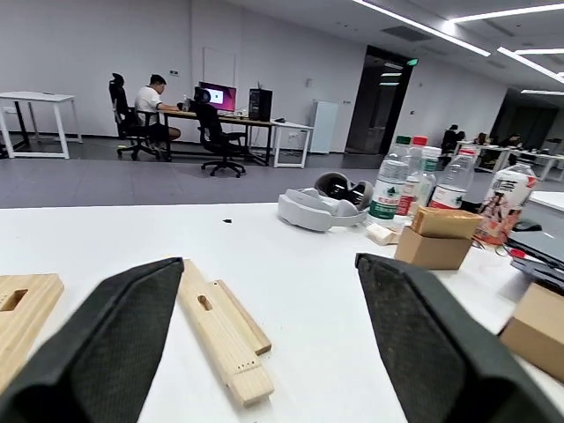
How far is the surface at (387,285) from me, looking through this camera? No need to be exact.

Estimated at 3 in.

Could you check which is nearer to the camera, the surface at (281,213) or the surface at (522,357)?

Looks like the surface at (522,357).

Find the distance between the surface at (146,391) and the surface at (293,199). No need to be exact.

Just about 22 in.

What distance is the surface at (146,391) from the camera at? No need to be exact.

Somewhere near 3 in.

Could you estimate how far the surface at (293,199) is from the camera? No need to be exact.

Maybe 25 in.

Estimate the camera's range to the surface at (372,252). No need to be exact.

The depth is 21 in.

